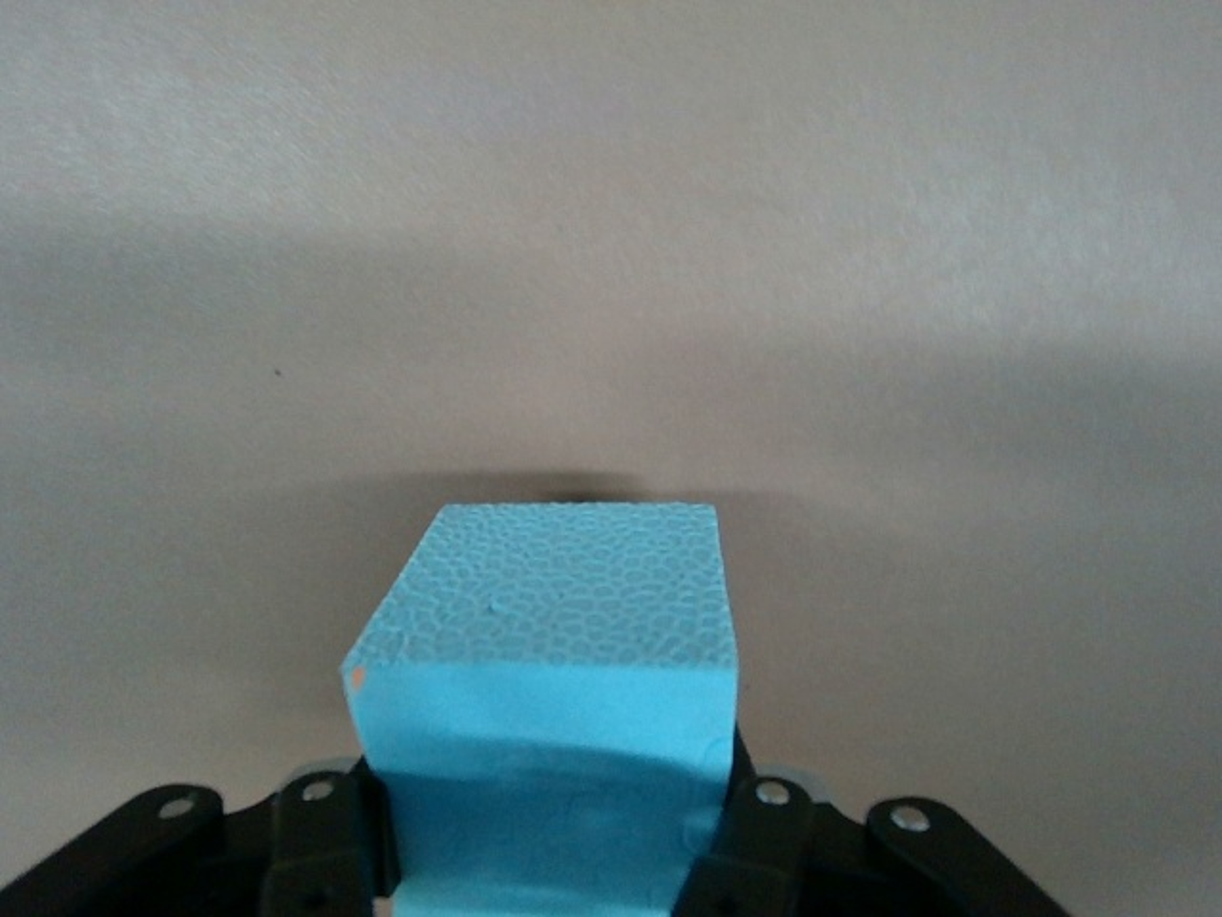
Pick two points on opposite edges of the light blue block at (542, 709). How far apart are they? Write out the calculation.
True size ≈ 5.9 cm
Edges: (352, 711), (734, 707)
Size in pixels = √((734 - 352)² + (711 - 707)²) = 382 px
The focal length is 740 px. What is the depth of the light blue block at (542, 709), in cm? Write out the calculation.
Distance from the camera = focal length · true size / size in pixels = 740 · 5.9 / 382 = 11.4 cm
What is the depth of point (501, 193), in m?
0.17
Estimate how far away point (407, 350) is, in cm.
18.4
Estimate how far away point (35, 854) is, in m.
0.22
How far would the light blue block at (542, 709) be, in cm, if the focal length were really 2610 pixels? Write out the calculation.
Distance from the camera = focal length · true size / size in pixels = 2610 · 5.9 / 382 = 40.3 cm
